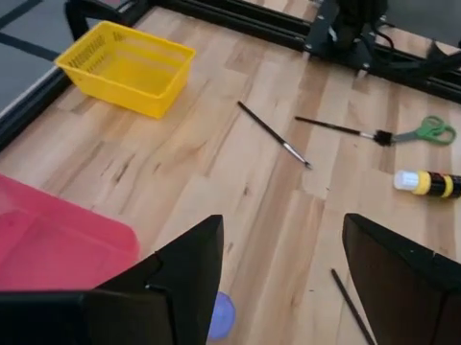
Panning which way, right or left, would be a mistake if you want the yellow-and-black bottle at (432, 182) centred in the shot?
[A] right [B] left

[B]

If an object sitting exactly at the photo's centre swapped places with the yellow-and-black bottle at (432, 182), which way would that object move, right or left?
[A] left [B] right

[B]

